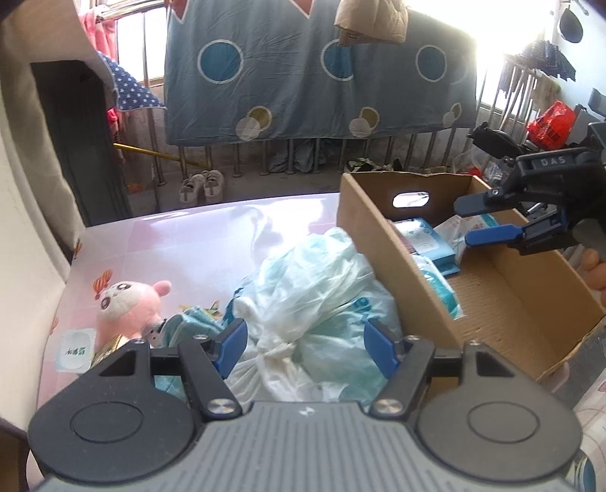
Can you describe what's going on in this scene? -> A dark gripper with blue fingertips faces a table holding a pink plush toy, a crumpled plastic bag and an open cardboard box with packages inside. A second, similar gripper reaches in from the right over the box. Behind the table, a patterned cloth and other laundry hang near a metal railing in bright daylight.
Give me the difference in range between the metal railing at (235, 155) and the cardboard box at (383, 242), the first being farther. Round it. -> The metal railing at (235, 155) is 111cm farther back.
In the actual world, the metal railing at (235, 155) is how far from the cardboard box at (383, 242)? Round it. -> My estimate is 132cm.
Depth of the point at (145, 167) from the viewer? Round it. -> Close to 128cm.
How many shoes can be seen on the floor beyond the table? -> There are two shoes on the floor beyond the table.
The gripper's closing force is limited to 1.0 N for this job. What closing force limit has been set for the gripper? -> 1.0 N
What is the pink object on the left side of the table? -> It is a pink plush toy with an animal-like face.
